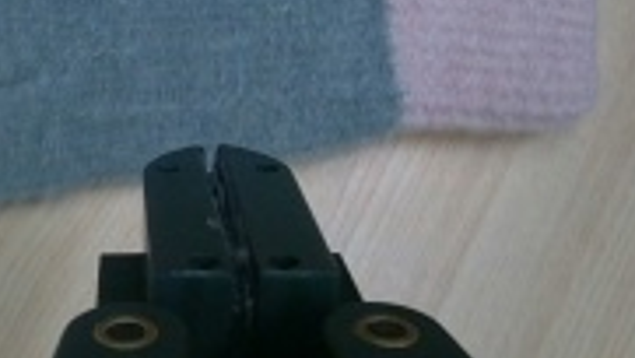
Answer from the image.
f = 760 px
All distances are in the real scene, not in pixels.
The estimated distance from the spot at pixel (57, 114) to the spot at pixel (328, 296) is 3.5 inches.
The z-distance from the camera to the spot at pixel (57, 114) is 5.9 inches.
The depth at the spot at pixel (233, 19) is 6.4 inches.
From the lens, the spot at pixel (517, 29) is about 7.5 inches away.
